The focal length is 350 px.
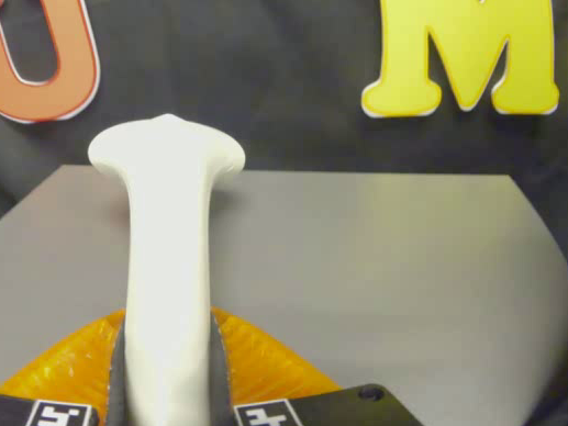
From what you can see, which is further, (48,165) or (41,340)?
(48,165)

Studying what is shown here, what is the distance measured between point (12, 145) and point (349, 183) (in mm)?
555

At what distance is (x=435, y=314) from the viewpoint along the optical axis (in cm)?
19.7

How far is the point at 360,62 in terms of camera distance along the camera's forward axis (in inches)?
16.03

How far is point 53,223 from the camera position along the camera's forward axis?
0.264 metres

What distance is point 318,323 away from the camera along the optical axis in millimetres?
194

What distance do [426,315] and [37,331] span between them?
9.13 inches

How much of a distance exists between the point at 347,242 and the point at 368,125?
26.1 cm

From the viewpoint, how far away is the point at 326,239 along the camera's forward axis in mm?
262

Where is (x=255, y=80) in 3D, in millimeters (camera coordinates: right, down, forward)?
(-30, -193, 428)

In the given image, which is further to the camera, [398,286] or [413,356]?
[398,286]

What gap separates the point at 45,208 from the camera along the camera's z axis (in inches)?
11.21

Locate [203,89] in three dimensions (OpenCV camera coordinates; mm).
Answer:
(-100, -187, 433)

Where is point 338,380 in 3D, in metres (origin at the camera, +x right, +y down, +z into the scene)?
(0.035, 0.097, 0.160)

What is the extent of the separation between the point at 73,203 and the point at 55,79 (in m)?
0.274

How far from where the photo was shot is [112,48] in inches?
15.20

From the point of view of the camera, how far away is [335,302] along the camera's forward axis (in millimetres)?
208

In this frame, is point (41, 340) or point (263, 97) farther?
point (263, 97)

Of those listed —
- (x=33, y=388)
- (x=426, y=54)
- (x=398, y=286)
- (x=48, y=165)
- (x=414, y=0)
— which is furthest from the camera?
(x=48, y=165)

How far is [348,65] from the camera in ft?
1.350

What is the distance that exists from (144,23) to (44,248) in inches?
13.66

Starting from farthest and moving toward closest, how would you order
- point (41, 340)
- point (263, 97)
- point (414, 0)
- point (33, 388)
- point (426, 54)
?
point (263, 97), point (426, 54), point (414, 0), point (41, 340), point (33, 388)

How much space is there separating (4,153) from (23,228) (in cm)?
36.9
